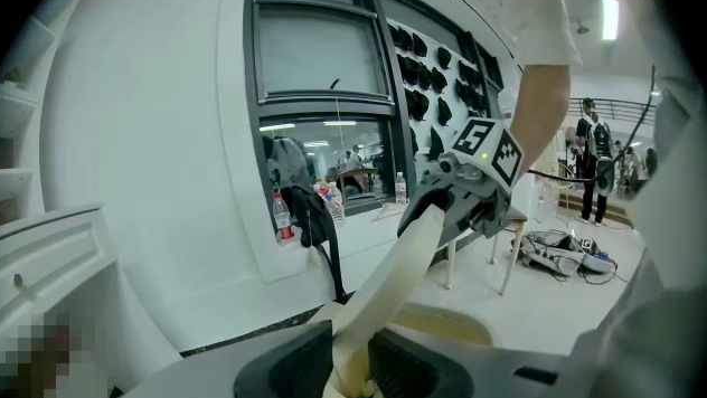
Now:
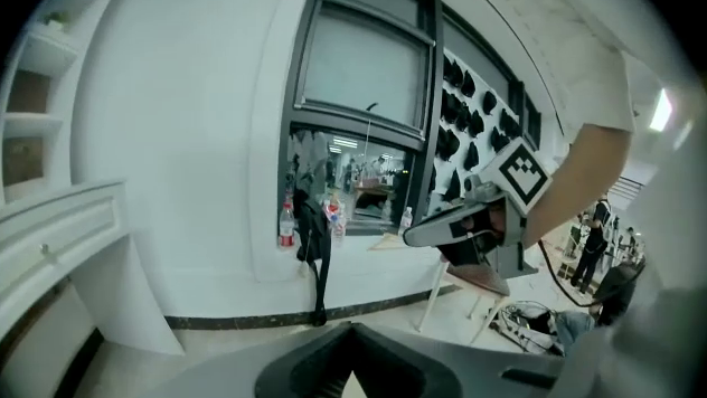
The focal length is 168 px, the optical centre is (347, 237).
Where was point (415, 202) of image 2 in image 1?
[404, 167]
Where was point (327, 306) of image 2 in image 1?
[347, 290]
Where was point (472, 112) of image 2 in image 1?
[431, 69]
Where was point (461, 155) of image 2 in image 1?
[433, 113]
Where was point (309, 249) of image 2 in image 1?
[312, 233]
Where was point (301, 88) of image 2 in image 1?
[261, 85]
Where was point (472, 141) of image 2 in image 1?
[439, 96]
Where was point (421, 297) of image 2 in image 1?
[439, 258]
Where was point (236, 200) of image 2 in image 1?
[222, 199]
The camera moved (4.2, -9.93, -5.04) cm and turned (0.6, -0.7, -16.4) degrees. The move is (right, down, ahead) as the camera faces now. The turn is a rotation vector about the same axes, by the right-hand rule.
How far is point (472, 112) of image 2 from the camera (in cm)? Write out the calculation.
In image 1: (431, 69)
Lens distortion: too large to triangulate
Estimated depth ≈ 110.4 cm
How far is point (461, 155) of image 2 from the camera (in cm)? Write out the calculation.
In image 1: (433, 113)
Lens distortion: too large to triangulate
Estimated depth ≈ 122.9 cm
